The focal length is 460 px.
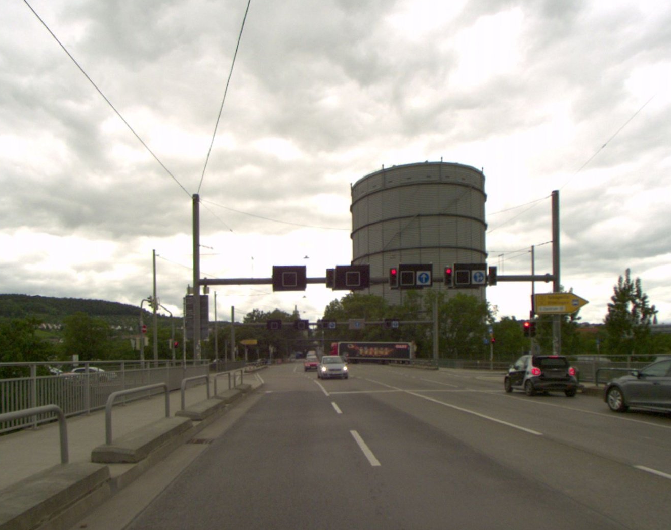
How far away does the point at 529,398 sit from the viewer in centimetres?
1676

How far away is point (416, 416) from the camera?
465 inches

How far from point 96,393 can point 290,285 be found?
14202 mm

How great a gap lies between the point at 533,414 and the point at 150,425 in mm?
10112

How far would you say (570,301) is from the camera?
25668mm

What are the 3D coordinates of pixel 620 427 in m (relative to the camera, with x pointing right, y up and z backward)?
(6.27, -3.59, -10.17)

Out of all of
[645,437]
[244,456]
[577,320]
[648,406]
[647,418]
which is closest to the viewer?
[244,456]

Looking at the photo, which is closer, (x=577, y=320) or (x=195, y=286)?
(x=195, y=286)

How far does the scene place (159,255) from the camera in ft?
138

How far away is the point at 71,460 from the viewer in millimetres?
6244

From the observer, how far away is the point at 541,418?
11.5m

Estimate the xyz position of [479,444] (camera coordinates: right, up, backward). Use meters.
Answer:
(2.58, -3.20, -8.03)

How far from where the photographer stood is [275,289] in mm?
24403

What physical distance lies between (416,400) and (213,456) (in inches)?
402

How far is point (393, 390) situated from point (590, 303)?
40.8ft

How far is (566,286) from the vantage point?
107 ft

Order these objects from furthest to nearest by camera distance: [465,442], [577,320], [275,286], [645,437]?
1. [577,320]
2. [275,286]
3. [645,437]
4. [465,442]

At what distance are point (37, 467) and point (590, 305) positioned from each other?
26545mm

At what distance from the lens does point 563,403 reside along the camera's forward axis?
1549cm

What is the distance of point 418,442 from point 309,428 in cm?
264

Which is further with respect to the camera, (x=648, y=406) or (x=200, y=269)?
(x=200, y=269)

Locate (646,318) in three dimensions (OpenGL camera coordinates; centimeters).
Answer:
(2019, -366, -3157)

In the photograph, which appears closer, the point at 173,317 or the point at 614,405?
the point at 614,405
